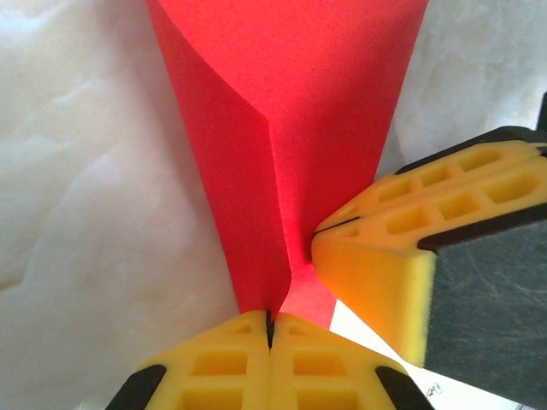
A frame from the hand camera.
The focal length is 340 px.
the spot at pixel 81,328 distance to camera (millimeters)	80
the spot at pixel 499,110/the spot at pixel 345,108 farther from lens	spot at pixel 499,110
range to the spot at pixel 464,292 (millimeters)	72
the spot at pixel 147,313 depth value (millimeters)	87
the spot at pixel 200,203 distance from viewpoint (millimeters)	90
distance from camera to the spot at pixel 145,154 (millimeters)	81
